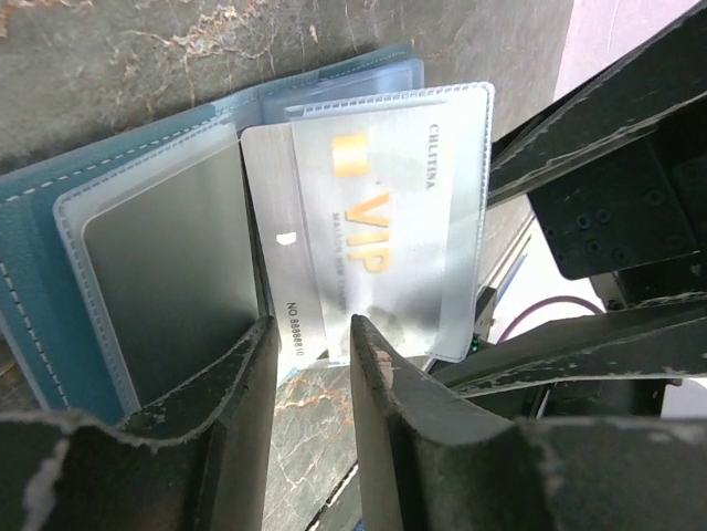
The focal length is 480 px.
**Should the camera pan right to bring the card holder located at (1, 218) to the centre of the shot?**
No.

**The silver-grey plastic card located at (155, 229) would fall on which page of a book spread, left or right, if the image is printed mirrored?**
Right.

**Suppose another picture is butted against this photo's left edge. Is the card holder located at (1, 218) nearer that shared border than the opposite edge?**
Yes.

